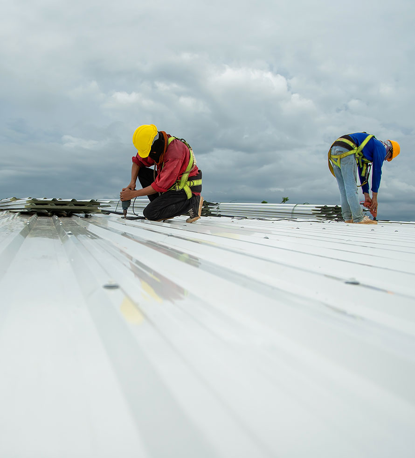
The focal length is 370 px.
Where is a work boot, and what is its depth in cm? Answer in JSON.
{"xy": [196, 209], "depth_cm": 329.4}
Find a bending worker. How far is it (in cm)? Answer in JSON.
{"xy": [166, 177], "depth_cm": 291.4}
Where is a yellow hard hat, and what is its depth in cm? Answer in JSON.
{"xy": [144, 139], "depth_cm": 301.8}
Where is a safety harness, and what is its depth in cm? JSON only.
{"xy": [185, 174], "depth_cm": 316.2}
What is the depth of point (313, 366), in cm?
99.8
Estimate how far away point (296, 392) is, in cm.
96.1
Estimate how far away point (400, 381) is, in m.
0.980
